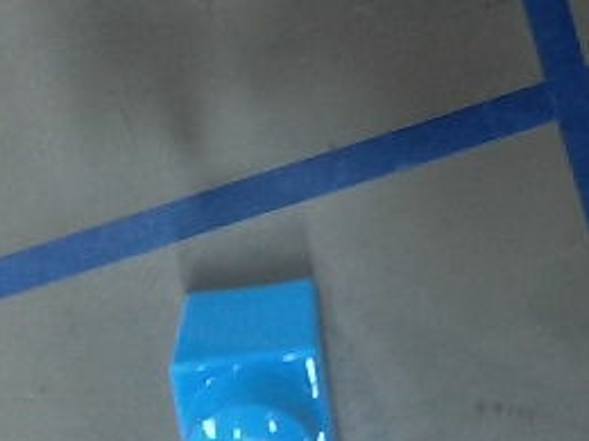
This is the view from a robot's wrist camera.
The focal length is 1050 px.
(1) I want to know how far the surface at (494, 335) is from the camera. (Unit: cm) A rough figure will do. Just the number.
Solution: 26
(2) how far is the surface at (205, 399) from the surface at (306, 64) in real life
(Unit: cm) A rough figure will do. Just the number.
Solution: 8
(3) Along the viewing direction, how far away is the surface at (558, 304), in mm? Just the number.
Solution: 254
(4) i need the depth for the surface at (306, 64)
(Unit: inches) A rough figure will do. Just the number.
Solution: 9
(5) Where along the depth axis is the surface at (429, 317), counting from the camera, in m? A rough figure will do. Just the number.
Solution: 0.26
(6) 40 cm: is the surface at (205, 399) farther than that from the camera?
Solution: no
